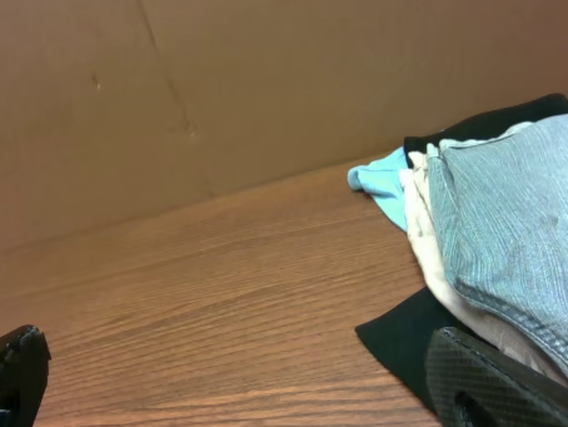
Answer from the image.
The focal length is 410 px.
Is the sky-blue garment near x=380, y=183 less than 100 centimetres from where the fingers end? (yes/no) yes
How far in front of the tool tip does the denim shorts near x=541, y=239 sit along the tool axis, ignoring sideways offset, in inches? 6.3 inches
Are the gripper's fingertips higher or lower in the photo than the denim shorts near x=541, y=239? lower
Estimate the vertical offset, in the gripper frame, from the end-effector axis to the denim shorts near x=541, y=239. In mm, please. down: 63 millimetres
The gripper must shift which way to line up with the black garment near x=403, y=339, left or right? right
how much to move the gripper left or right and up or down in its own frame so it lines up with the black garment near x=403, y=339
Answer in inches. right: 4.8 inches and down: 5.8 inches
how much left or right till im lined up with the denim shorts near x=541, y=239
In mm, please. right: 200 millimetres
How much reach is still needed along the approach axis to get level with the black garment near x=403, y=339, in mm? 159 millimetres
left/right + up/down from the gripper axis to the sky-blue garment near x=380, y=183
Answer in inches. right: 6.7 inches and down: 4.4 inches
